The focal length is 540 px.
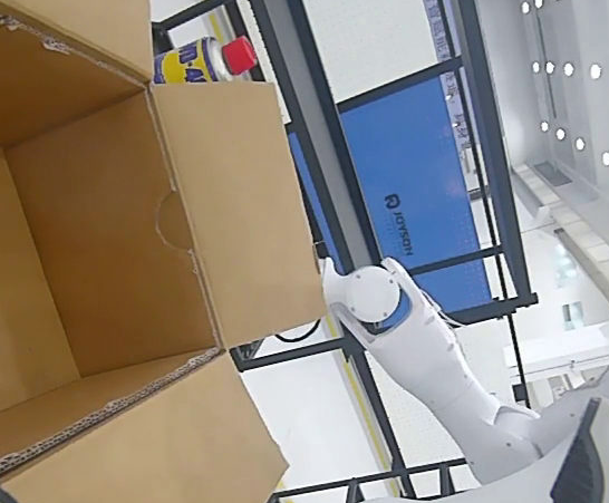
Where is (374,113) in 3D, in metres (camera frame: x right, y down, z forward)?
(0.393, -0.759, 3.227)

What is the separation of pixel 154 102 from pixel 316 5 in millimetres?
2855

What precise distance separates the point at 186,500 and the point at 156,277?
0.222 metres

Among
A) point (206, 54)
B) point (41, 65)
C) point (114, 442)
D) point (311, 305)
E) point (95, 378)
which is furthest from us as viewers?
point (206, 54)

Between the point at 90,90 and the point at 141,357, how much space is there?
221 mm

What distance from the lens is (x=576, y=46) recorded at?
20.508ft

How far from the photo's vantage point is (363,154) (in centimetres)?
330.0

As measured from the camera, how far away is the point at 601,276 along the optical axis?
5347mm

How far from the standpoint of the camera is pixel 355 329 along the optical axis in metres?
0.753

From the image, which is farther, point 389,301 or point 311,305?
point 389,301

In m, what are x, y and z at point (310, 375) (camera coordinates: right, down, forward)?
(0.031, 0.671, 2.894)

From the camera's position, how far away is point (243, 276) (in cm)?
50.1

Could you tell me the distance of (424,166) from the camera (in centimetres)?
325.7

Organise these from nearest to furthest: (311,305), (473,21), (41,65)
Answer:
(41,65) < (311,305) < (473,21)

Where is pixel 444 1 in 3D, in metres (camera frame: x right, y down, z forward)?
(0.718, -1.257, 3.018)

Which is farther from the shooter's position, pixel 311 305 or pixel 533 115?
pixel 533 115

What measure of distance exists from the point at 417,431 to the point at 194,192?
3433 millimetres

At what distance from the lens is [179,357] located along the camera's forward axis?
454 millimetres

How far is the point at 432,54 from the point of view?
3091mm

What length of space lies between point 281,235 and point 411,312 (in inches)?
11.01

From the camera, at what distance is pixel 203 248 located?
481mm

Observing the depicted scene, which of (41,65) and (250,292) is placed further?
(250,292)

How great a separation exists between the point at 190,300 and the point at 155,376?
106 mm
